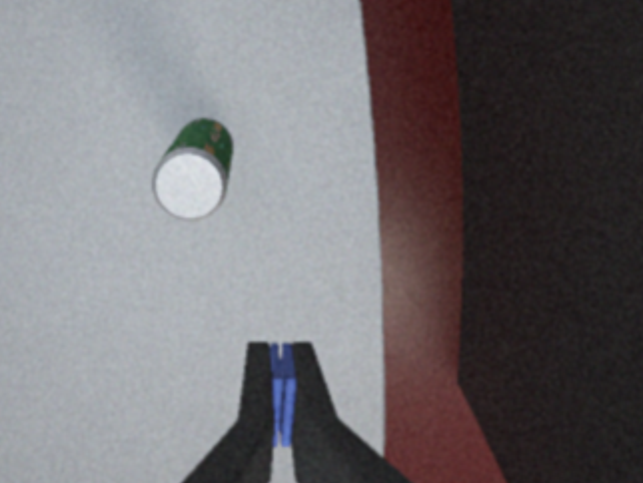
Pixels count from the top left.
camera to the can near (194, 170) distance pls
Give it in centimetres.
37.5 cm
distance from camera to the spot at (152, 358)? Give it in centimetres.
58.0 cm
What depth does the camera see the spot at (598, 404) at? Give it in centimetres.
79.0 cm
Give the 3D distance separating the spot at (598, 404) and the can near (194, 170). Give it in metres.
0.728 m
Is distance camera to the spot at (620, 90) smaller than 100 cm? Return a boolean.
True
